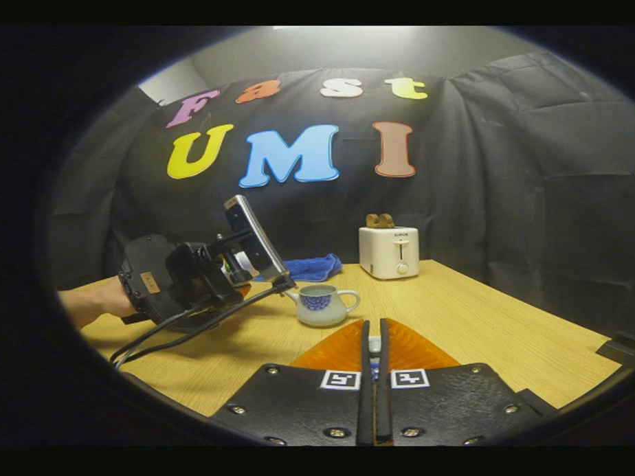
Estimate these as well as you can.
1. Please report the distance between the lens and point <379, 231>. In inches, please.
21.2 inches
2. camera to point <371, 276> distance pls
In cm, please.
59.1 centimetres
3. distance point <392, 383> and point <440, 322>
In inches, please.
10.7 inches
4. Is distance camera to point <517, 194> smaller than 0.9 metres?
yes
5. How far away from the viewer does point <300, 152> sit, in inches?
29.6 inches
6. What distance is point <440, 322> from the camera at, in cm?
26.3 centimetres
